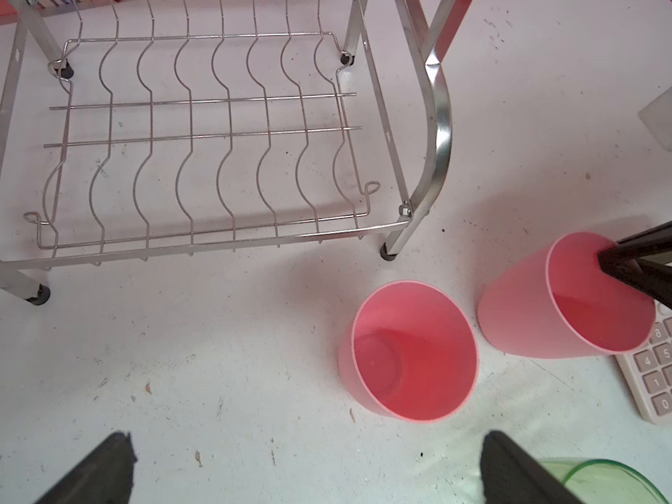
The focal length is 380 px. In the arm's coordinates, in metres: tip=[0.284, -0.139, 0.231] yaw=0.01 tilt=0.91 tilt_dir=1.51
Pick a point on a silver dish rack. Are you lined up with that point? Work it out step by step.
Silver dish rack: pixel (208, 151)
Spot straight below the gripper: (274, 441)
Error right in the picture ≈ -0.076 m
Error up in the picture ≈ 0.248 m
Picture right, in the arm's axes = (cos(yaw), sin(yaw)) = (cos(0.01), sin(0.01)) = (1.000, 0.010)
Picture up, in the arm's axes = (-sin(yaw), cos(yaw)) = (-0.010, 1.000)
Move = error right × picture right + error up × picture up = -0.076 × (1.000, 0.010) + 0.248 × (-0.010, 1.000) = (-0.078, 0.247) m
Target = tip + move = (0.284, -0.139) + (-0.078, 0.247) = (0.206, 0.108) m
Distance to move = √((-0.078)² + 0.247²) = 0.259 m
Lined up (within 0.02 m)? 0.259 ≥ 0.02, so no
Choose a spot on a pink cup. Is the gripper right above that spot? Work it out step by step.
Pink cup: pixel (556, 310)
Spot straight below the gripper: (274, 441)
Error right in the picture ≈ 0.178 m
Error up in the picture ≈ 0.073 m
Picture right, in the arm's axes = (cos(yaw), sin(yaw)) = (cos(0.01), sin(0.01)) = (1.000, 0.010)
Picture up, in the arm's axes = (-sin(yaw), cos(yaw)) = (-0.010, 1.000)
Move = error right × picture right + error up × picture up = 0.178 × (1.000, 0.010) + 0.073 × (-0.010, 1.000) = (0.177, 0.075) m
Target = tip + move = (0.284, -0.139) + (0.177, 0.075) = (0.461, -0.064) m
Distance to move = √(0.177² + 0.075²) = 0.192 m
Lined up (within 0.02 m)? 0.192 ≥ 0.02, so no
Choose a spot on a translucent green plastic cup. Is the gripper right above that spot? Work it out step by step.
Translucent green plastic cup: pixel (627, 502)
Spot straight below the gripper: (274, 441)
Error right in the picture ≈ 0.221 m
Error up in the picture ≈ -0.032 m
Picture right, in the arm's axes = (cos(yaw), sin(yaw)) = (cos(0.01), sin(0.01)) = (1.000, 0.010)
Picture up, in the arm's axes = (-sin(yaw), cos(yaw)) = (-0.010, 1.000)
Move = error right × picture right + error up × picture up = 0.221 × (1.000, 0.010) + (-0.032) × (-0.010, 1.000) = (0.221, -0.030) m
Target = tip + move = (0.284, -0.139) + (0.221, -0.030) = (0.505, -0.169) m
Distance to move = √(0.221² + (-0.030)²) = 0.223 m
Lined up (within 0.02 m)? 0.223 ≥ 0.02, so no
